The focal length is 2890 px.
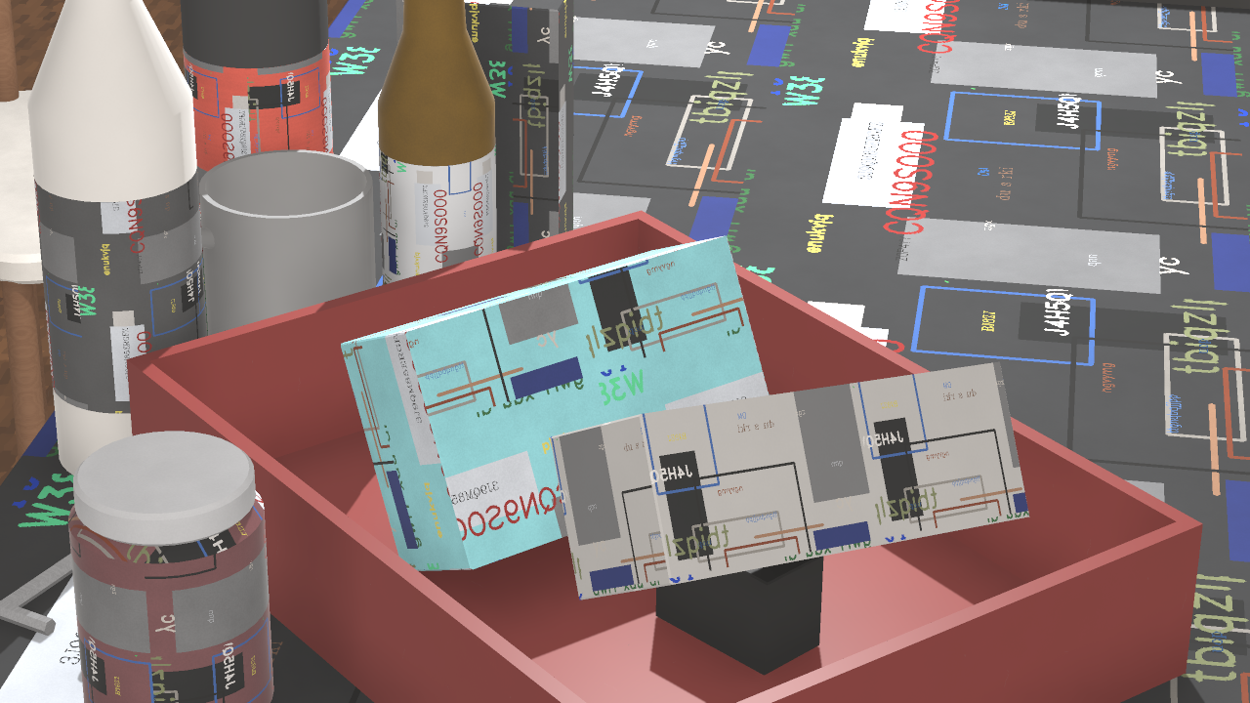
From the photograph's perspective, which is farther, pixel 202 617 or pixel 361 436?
pixel 361 436

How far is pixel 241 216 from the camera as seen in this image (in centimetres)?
143.0

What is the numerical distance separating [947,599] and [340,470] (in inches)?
12.08

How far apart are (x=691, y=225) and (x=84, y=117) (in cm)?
46.5

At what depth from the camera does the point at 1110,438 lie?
1453mm

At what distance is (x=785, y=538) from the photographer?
3.830 feet

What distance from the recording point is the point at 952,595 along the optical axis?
1312 millimetres

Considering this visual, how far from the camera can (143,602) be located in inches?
45.72

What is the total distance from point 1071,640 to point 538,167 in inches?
17.89

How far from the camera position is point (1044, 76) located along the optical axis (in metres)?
1.899

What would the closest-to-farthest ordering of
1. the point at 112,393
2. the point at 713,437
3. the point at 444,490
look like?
the point at 713,437 → the point at 444,490 → the point at 112,393

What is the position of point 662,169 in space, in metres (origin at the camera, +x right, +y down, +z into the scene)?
(0.023, -0.110, 1.754)

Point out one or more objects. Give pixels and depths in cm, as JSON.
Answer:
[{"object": "jar", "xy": [171, 572], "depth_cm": 115.5}]

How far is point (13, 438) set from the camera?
3274 millimetres

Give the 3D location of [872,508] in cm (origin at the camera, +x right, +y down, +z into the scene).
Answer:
(10.2, 6.5, 119.6)

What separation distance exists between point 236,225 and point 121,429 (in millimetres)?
121

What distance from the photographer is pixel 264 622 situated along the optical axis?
3.943 ft

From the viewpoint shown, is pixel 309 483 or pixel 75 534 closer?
pixel 75 534
